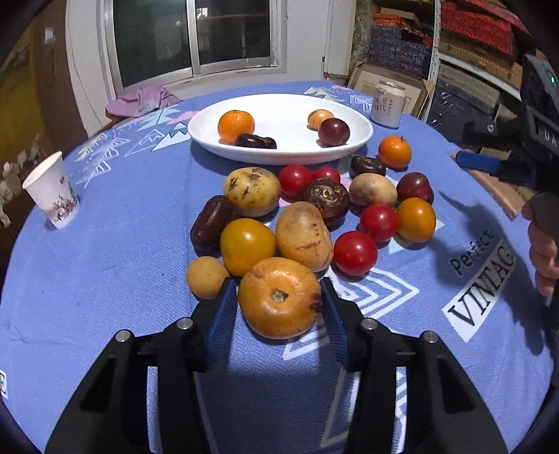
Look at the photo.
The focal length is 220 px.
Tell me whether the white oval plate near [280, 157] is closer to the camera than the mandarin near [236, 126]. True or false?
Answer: true
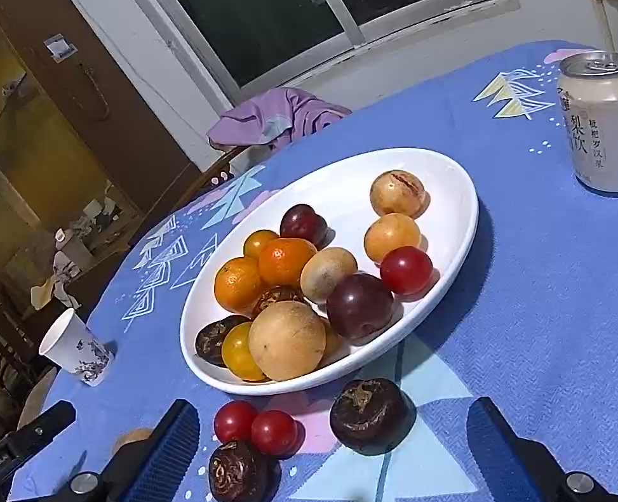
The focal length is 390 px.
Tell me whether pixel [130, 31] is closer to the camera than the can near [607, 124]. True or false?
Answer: false
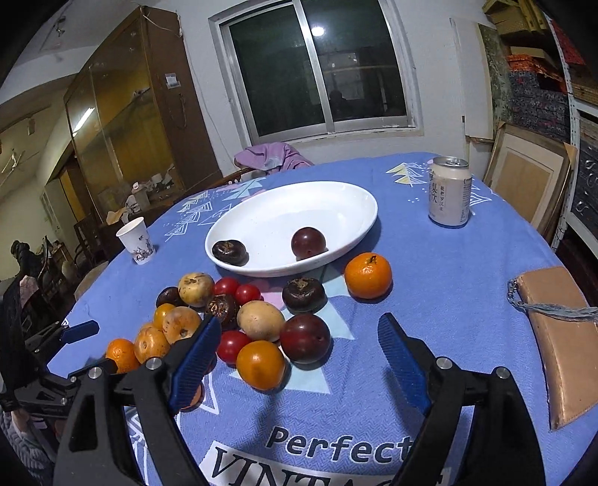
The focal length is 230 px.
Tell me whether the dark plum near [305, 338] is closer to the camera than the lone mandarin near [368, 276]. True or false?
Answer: true
